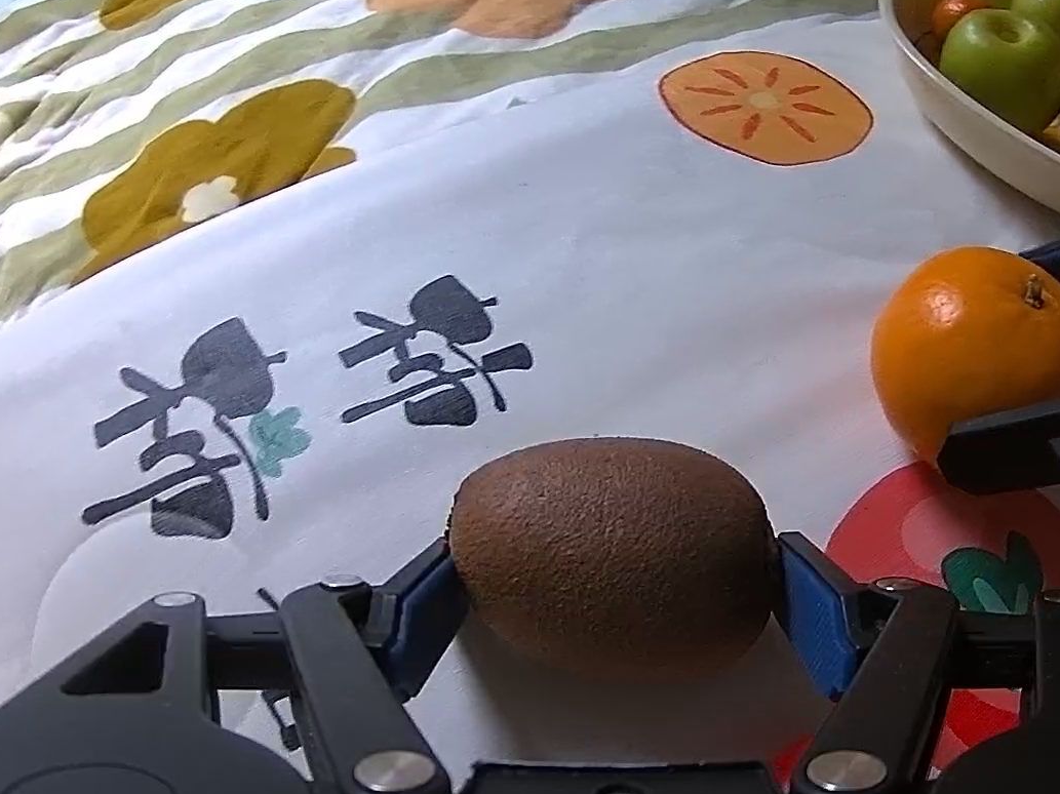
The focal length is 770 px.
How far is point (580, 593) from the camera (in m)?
0.125
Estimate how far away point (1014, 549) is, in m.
0.172
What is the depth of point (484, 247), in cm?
22.7
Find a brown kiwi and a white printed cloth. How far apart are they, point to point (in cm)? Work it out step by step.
Brown kiwi: at (612, 557), depth ≈ 12.6 cm
White printed cloth: at (592, 240), depth ≈ 23.1 cm
Gap in the image plane ≈ 7.2 cm
Depth gap = 23.1 - 12.6 = 10.5 cm
Distance = √(gap in the image plane² + depth gap²) = √(7.2² + 10.5²) = 12.7 cm
